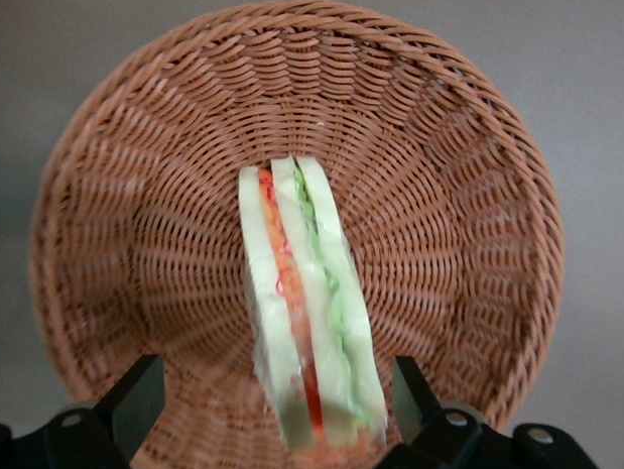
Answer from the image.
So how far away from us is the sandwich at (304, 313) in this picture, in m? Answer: Estimated at 0.174 metres.
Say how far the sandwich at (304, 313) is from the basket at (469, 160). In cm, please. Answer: Just about 13.1 centimetres.
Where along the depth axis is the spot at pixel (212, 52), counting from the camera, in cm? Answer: The camera is 20.3 centimetres from the spot at pixel (212, 52).
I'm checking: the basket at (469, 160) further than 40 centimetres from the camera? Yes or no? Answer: No.
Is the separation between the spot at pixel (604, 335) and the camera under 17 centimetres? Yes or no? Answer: No.
